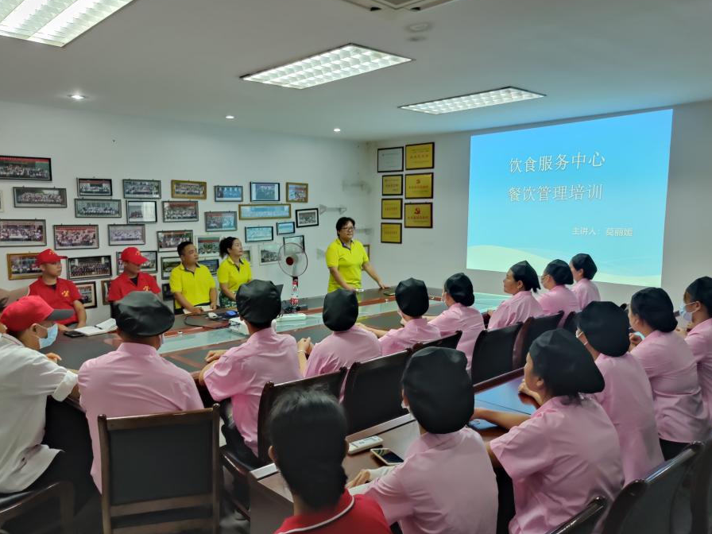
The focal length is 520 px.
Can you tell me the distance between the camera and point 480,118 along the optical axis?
6.12 m

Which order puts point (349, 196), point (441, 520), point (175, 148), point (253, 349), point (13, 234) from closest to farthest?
point (441, 520) → point (253, 349) → point (13, 234) → point (175, 148) → point (349, 196)

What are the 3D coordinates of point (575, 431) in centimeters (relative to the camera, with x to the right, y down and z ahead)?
(65, 49, 157)

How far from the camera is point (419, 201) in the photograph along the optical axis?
7744 millimetres

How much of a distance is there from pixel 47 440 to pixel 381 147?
654 cm

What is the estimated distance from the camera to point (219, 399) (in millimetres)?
2488

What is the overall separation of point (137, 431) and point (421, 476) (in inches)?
42.6

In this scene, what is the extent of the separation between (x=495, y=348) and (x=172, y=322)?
206cm

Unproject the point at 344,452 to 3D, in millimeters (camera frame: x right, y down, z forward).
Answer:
(-26, 408, 1140)

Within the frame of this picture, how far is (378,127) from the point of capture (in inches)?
262

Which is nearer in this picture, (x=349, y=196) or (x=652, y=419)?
(x=652, y=419)

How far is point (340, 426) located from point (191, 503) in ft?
3.96

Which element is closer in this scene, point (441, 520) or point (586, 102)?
point (441, 520)

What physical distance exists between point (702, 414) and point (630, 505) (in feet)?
4.82

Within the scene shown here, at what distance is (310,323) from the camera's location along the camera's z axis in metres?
4.01

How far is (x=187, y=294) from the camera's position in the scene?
5411 millimetres

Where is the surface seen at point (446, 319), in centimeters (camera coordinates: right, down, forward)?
(62, 36, 358)

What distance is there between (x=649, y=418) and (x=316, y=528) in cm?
158

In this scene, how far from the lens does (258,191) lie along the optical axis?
270 inches

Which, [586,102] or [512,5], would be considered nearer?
[512,5]

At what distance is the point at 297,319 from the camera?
4.10m

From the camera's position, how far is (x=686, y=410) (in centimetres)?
250

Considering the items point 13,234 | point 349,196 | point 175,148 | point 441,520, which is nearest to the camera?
point 441,520
